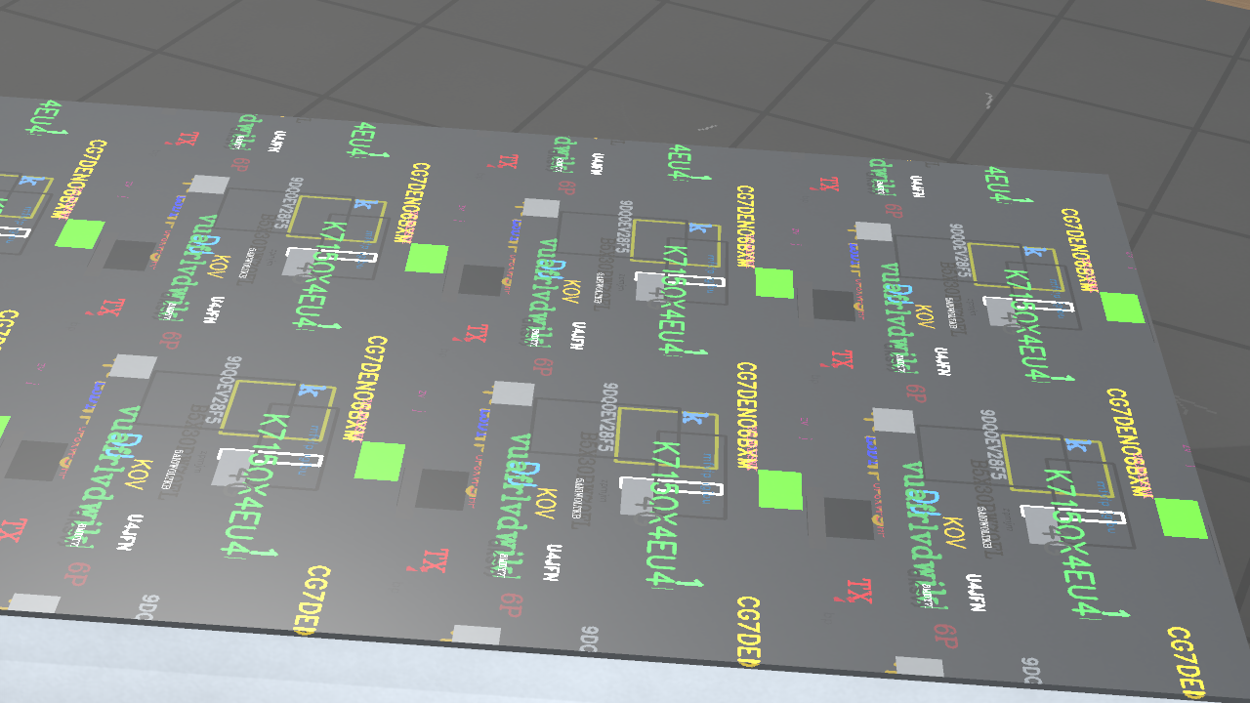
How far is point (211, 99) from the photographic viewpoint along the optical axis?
45.7 cm

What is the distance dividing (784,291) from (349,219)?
7.5cm

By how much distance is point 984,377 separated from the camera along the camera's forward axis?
0.347m

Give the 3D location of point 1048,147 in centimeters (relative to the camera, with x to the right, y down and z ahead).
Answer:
(8.8, -4.2, 46.1)

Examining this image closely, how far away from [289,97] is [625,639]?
8.08 inches

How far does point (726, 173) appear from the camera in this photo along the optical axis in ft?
1.309

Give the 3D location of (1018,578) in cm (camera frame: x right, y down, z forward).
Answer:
(5.4, 3.1, 30.5)

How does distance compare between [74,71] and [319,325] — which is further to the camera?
[74,71]

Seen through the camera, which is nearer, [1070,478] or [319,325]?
[1070,478]

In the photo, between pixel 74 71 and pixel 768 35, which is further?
pixel 768 35

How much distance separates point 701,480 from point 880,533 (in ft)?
0.089

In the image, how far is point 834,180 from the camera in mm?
399

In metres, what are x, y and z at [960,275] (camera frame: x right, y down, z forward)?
(0.056, -0.013, 0.373)

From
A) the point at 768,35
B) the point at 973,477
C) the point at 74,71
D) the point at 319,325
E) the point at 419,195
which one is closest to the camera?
the point at 973,477

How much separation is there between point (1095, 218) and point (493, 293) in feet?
0.363

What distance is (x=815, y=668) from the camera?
0.942 feet

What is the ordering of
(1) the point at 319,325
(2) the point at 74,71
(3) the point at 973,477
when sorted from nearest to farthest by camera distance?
(3) the point at 973,477 < (1) the point at 319,325 < (2) the point at 74,71

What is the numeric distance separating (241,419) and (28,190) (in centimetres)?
7.9

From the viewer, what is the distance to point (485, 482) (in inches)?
12.47

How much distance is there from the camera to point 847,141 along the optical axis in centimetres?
45.8

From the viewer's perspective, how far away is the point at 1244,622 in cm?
33.3

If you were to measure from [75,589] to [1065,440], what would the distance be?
14.6 centimetres

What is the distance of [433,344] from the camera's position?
0.346 metres
